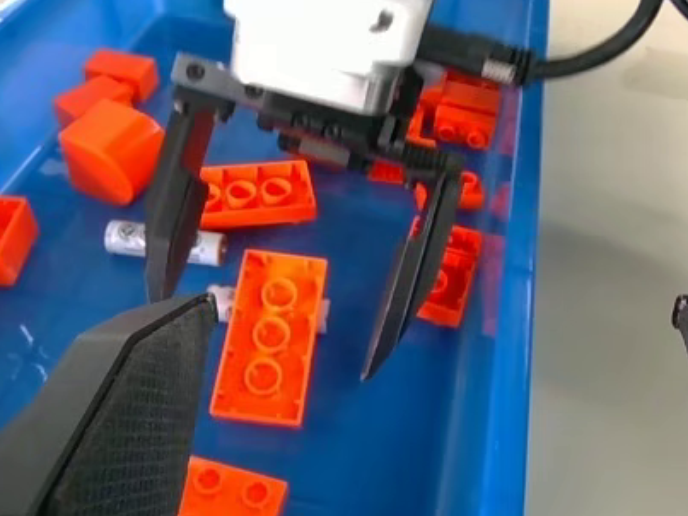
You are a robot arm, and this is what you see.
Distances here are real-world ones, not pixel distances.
Query: Straight-line distance, the spot at 229,77 to the spot at 229,508? Roughly is fine.
Result: 13 centimetres
Query: Using depth, how far is the spot at 226,320 from the spot at 263,457? Roughly is fine.
Result: 5 centimetres
Query: Quick one: depth of the spot at 514,257? Roughly is fine.
Result: 21 centimetres
